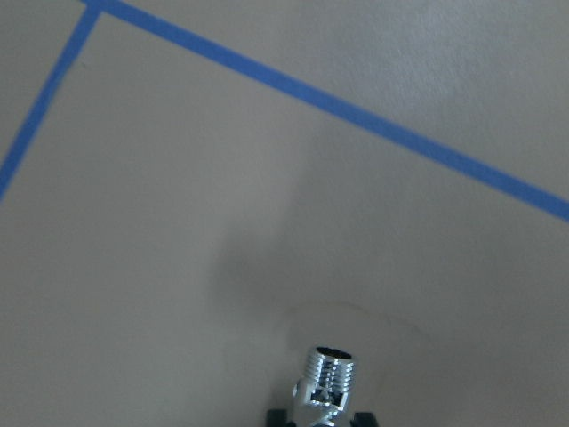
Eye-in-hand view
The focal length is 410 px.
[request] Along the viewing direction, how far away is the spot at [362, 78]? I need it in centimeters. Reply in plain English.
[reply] Estimated at 23.1 centimetres.
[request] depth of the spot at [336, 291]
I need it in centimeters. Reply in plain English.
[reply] Around 22.0 centimetres.
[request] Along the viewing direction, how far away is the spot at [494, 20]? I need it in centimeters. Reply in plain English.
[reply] Around 23.2 centimetres.
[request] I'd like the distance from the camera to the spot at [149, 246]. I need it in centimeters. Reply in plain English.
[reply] Close to 22.6 centimetres.
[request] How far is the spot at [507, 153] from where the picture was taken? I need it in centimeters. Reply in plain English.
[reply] It's roughly 22.4 centimetres from the lens.
